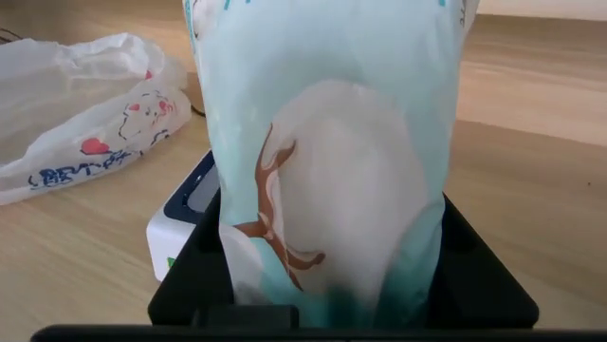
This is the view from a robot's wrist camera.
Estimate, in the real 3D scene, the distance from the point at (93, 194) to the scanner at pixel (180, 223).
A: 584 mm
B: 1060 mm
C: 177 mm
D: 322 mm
C: 177 mm
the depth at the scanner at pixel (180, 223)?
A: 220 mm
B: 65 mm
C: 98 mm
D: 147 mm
D: 147 mm
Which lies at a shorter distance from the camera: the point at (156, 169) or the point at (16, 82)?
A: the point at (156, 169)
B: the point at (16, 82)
A: the point at (156, 169)
